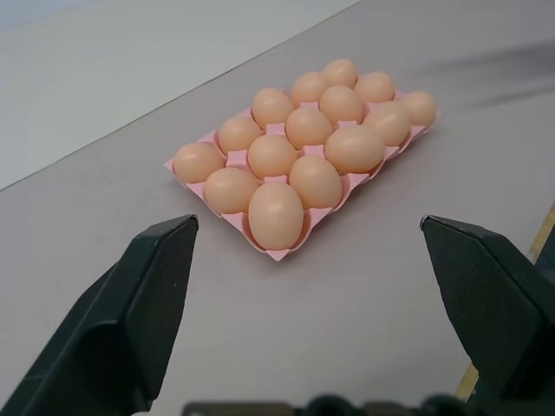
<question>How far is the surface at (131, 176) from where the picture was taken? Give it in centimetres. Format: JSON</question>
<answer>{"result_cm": 30.9}</answer>
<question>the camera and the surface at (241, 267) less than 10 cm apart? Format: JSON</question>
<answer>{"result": false}</answer>
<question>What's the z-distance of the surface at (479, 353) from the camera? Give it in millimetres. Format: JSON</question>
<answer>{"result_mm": 75}</answer>
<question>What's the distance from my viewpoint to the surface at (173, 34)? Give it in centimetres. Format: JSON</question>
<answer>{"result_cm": 49.6}</answer>
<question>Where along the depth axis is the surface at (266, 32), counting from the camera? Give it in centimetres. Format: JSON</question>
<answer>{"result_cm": 48.8}</answer>
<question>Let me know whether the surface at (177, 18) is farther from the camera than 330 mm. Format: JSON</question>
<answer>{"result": true}</answer>
